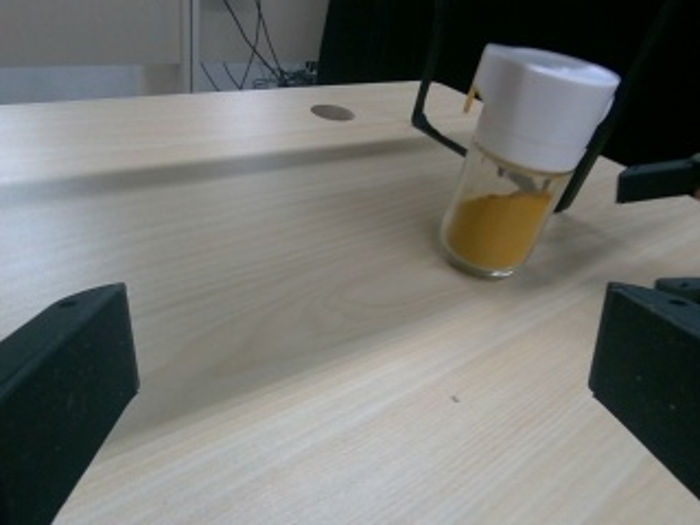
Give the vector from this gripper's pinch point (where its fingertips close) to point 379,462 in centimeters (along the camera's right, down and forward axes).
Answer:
(0.8, 6.9, 6.9)

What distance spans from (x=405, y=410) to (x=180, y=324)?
4.29 inches

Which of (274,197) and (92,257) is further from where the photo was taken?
(274,197)

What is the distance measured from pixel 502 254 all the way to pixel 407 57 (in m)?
0.84

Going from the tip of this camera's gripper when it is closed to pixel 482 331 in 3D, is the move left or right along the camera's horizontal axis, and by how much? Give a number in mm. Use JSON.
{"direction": "right", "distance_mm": 67}

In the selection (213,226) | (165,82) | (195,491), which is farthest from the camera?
(165,82)

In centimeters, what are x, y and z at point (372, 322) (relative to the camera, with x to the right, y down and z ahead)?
(1.1, 3.1, 24.6)

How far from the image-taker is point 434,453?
191 millimetres

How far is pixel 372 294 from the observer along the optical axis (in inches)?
10.40

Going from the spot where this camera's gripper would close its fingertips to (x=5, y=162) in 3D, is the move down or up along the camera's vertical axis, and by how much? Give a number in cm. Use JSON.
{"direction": "up", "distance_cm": 7.3}

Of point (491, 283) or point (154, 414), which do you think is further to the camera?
point (491, 283)

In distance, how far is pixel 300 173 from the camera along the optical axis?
363 mm

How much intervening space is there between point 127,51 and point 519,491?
4.545ft

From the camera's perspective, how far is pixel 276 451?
0.18 metres

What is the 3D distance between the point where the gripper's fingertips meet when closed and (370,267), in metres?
0.17

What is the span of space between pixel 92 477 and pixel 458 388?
0.500ft

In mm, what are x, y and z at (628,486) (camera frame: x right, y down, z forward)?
(111, 90, 195)

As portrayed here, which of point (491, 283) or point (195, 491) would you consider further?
point (491, 283)

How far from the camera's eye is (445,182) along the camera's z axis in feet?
1.32

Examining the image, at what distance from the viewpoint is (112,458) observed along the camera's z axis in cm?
16.1

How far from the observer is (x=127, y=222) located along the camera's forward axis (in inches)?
10.66

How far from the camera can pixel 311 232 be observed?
30.1 cm

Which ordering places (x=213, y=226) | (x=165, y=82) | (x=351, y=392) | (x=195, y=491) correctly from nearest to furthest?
(x=195, y=491) → (x=351, y=392) → (x=213, y=226) → (x=165, y=82)

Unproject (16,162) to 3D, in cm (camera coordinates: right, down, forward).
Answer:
(-21.9, -6.5, 29.8)

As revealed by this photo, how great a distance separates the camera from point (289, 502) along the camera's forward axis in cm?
16.3

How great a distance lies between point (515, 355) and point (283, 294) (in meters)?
0.12

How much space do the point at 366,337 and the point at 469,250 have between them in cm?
9.6
